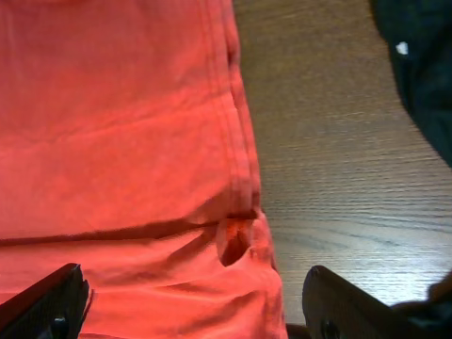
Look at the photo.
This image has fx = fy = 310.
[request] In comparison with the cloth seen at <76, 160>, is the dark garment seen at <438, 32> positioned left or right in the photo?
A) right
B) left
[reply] A)
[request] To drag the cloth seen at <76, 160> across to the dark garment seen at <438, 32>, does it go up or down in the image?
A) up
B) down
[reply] A)
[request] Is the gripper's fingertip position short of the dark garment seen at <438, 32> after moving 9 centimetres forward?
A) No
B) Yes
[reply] B)
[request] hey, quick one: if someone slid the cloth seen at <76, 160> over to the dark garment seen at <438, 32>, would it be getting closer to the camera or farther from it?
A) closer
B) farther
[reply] A)
